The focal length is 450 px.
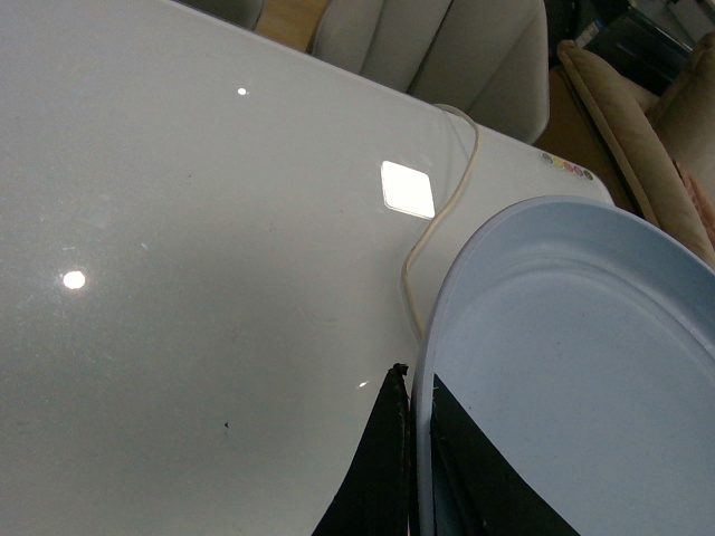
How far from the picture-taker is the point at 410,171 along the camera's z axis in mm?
587

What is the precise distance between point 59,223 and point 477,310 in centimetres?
34.3

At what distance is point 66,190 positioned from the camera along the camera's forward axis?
1.182 ft

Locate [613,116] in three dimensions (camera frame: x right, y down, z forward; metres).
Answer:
(0.764, -0.471, 1.320)

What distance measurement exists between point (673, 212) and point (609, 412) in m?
1.236

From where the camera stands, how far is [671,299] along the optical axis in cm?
17.7

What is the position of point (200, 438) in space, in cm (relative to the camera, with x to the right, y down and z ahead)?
(-11.0, 11.5, 31.1)

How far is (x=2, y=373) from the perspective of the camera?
27.9 cm

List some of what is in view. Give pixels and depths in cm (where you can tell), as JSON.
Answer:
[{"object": "pale-blue plate", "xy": [581, 370], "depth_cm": 14.7}, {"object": "glossy white table", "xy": [191, 223], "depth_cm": 39.8}, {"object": "beige sofa", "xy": [631, 112]}, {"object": "cream cord", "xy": [441, 213]}]

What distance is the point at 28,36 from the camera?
42.0 cm

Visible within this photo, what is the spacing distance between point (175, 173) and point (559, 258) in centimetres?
36.7

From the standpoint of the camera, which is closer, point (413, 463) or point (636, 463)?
point (413, 463)

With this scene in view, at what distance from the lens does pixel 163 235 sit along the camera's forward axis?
1.244ft

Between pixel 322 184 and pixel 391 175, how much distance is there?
0.108 meters

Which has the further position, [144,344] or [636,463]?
[144,344]

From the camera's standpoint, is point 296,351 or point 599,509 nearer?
point 599,509

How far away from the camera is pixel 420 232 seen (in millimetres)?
534

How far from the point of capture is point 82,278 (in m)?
0.330
